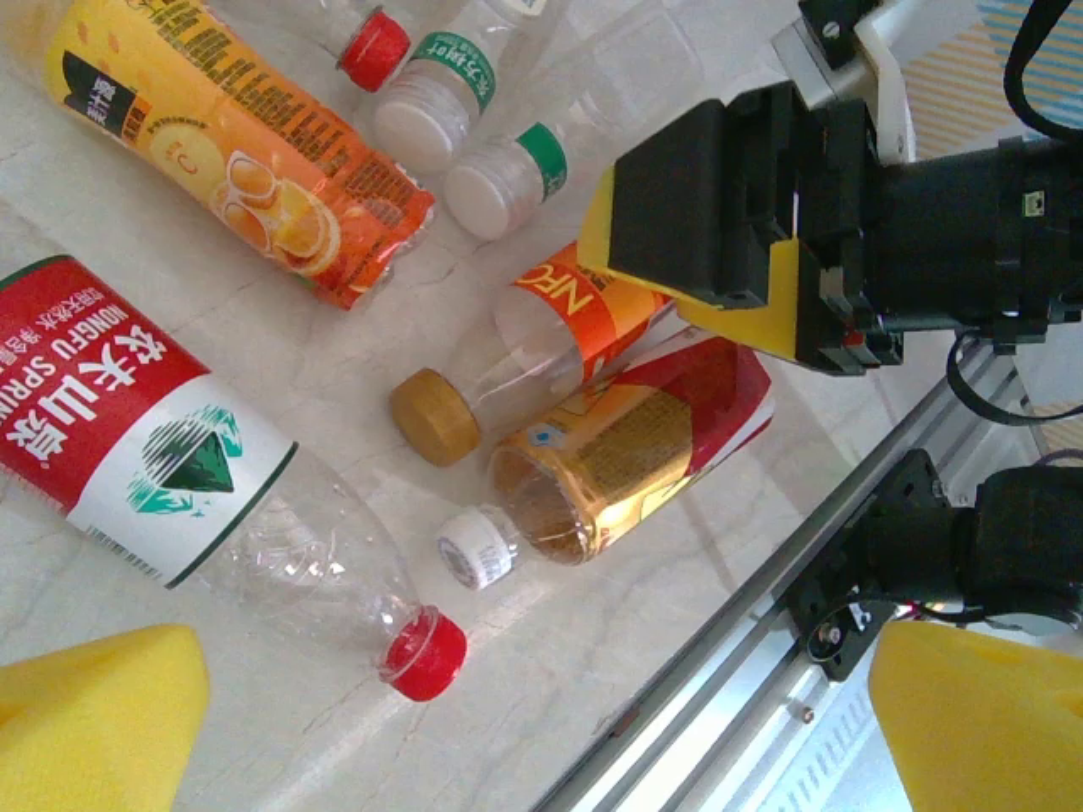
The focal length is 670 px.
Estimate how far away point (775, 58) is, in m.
0.507
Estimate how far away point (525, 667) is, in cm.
31.3
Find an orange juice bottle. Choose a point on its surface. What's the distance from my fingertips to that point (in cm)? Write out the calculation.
Where the fingertips would meet: at (537, 659), depth ≈ 9.3 cm
Orange juice bottle: at (237, 153), depth ≈ 22.6 cm
Ahead = object depth - fingertip depth = 22.6 - 9.3 = 13.3 cm
Right of the fingertips ≈ -10.1 cm
Down from the fingertips ≈ -12.2 cm
Straight-line distance = √(ahead² + right² + down²) = √(13.3² + (-10.1)² + (-12.2)²) = 20.7 cm
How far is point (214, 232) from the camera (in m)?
0.269
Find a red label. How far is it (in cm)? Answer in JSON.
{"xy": [626, 449], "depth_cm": 28.3}
